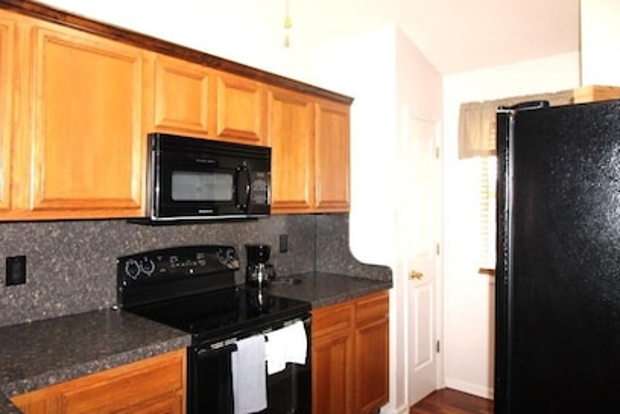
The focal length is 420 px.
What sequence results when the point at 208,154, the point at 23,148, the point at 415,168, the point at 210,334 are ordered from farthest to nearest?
1. the point at 415,168
2. the point at 208,154
3. the point at 210,334
4. the point at 23,148

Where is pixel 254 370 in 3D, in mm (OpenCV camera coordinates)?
(-262, 737, 1915)

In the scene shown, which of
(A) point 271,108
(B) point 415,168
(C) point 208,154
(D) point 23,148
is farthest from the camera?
(B) point 415,168

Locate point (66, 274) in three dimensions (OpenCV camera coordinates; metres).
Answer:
(-1.15, 0.32, 1.86)

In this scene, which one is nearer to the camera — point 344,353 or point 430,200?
point 344,353

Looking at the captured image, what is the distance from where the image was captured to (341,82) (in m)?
3.26

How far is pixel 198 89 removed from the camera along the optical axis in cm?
211

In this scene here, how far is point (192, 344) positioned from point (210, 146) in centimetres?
95

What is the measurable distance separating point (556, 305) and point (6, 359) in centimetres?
165

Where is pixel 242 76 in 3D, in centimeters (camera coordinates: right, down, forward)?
(-40, -74, 236)

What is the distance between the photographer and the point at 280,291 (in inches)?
102

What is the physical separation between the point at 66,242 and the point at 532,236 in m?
1.85

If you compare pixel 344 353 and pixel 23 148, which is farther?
pixel 344 353

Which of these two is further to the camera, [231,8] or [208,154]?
[231,8]

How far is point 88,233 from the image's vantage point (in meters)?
1.95

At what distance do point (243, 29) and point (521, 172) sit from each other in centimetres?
222

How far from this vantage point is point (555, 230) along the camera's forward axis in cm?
109

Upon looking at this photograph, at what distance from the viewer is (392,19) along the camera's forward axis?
9.73 ft

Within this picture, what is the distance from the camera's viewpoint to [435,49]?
131 inches

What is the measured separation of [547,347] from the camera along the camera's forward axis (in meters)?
1.10

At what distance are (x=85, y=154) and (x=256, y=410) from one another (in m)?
1.34

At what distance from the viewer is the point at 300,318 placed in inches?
87.8

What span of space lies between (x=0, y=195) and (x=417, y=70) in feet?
9.47
